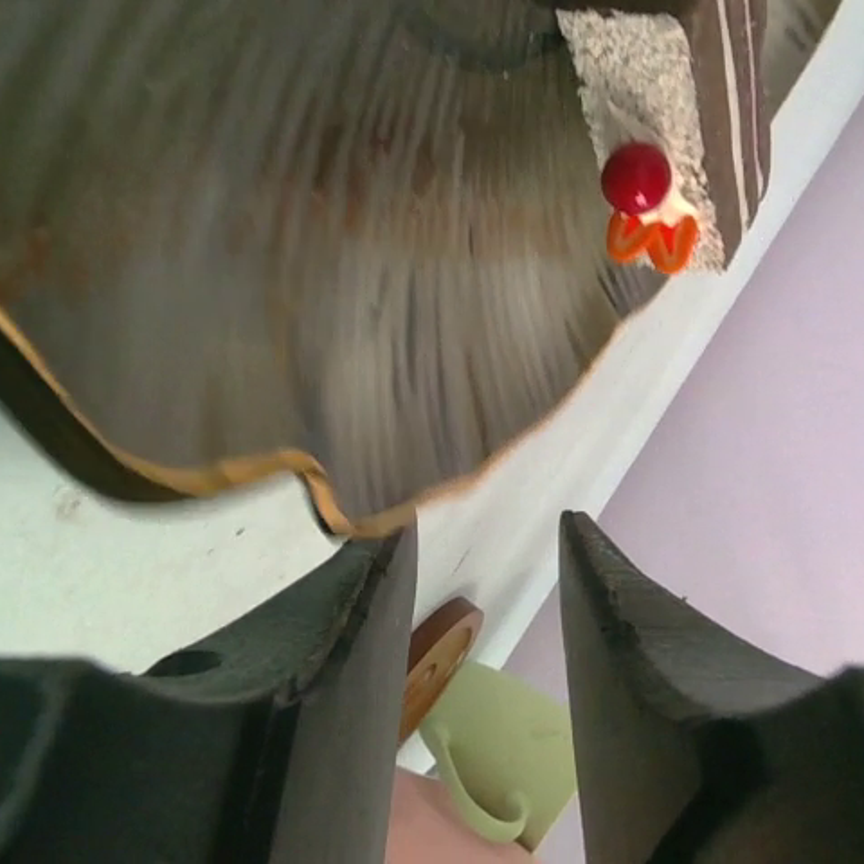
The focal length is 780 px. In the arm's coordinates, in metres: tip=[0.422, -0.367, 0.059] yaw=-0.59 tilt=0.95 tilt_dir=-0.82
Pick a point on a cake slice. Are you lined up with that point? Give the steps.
Cake slice: pixel (663, 53)
Where the gripper would land if lowered vertically: (308, 406)
Offset right in the picture: about 0.070 m
Offset up in the picture: about 0.055 m
Picture right, in the arm's axes = (cos(yaw), sin(yaw)) = (cos(-0.59), sin(-0.59)) = (0.831, -0.556)
Picture up, in the arm's axes = (-sin(yaw), cos(yaw)) = (0.556, 0.831)
Move = offset right * picture right + offset up * picture up = 0.070 * (0.831, -0.556) + 0.055 * (0.556, 0.831) = (0.089, 0.007) m
Goal = tip + move = (0.422, -0.367) + (0.089, 0.007) = (0.511, -0.360) m
Distance to move = sqrt(0.089^2 + 0.007^2) = 0.089 m
Lined up (within 0.02 m)? 0.089 >= 0.02, so no
